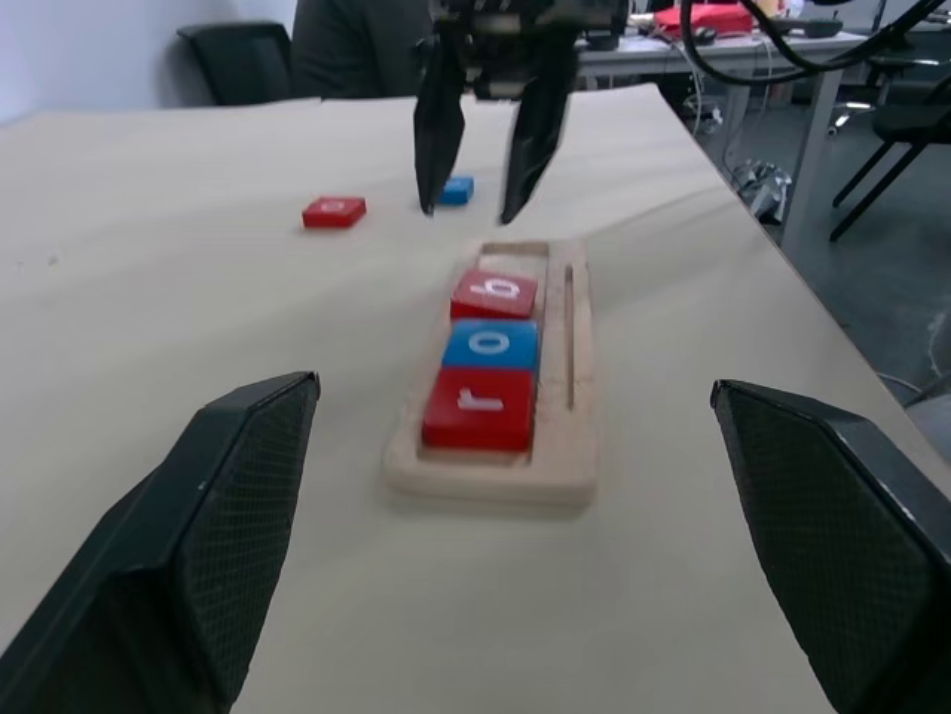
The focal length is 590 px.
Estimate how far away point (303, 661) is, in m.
0.102
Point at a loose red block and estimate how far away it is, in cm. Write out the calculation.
Pixel: (335, 210)
Edges: (302, 213), (366, 213)
Size in pixels = 366 - 302 = 64 px
Real size ≈ 3.6 cm
Distance from the camera = focal length · real size / size in pixels = 590 · 3.6 / 64 = 33.2 cm
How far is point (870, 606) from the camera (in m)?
0.063
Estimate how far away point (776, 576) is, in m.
0.081
